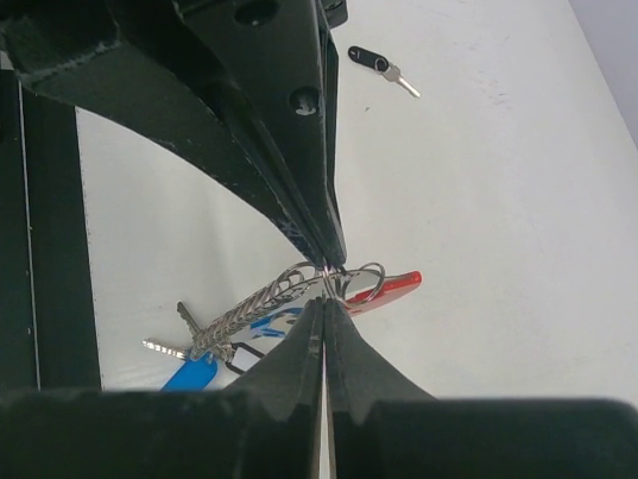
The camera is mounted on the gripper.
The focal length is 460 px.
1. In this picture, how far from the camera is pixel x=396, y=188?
~46.4cm.
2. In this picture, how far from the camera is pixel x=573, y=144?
~60.1cm.
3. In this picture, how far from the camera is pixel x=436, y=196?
~47.9cm.
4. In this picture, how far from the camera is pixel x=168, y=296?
~34.5cm.
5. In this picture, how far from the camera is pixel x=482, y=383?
~41.6cm.
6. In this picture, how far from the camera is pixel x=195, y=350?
~32.7cm.
